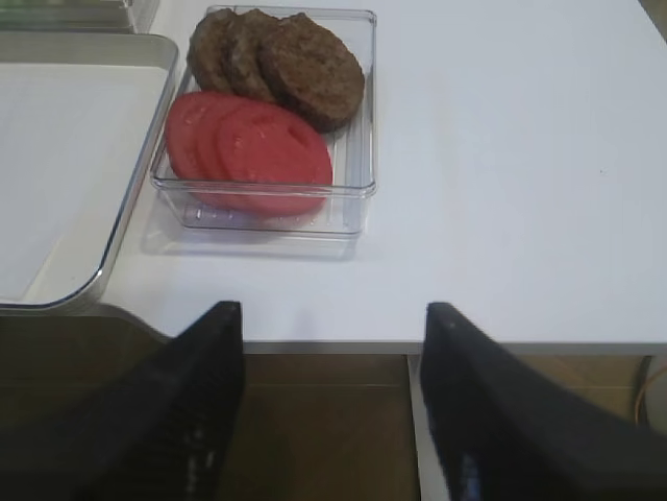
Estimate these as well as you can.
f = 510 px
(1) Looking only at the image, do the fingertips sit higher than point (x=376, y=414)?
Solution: Yes.
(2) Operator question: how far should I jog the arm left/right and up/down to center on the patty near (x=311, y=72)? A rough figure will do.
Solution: Left 2 cm; up 4 cm.
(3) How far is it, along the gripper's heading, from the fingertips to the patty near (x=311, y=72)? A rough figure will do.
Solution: 27 cm.
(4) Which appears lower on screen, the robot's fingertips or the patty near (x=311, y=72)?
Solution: The robot's fingertips.
